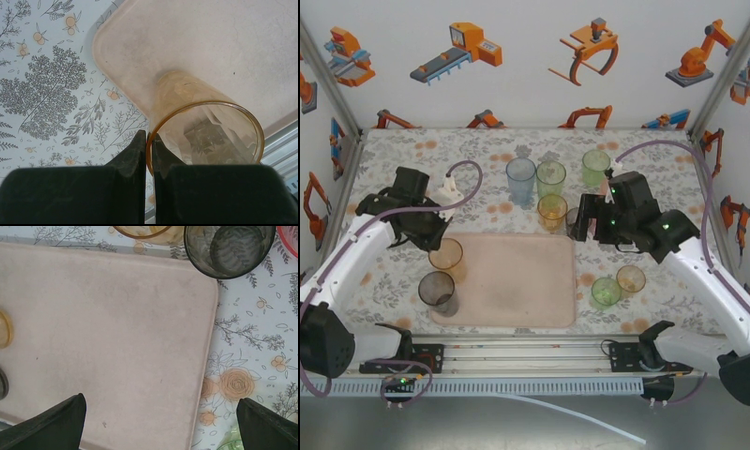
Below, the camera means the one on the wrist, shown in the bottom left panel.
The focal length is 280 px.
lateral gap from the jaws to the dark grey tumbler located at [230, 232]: 7 cm to the right
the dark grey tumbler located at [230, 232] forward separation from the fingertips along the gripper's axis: 21 cm
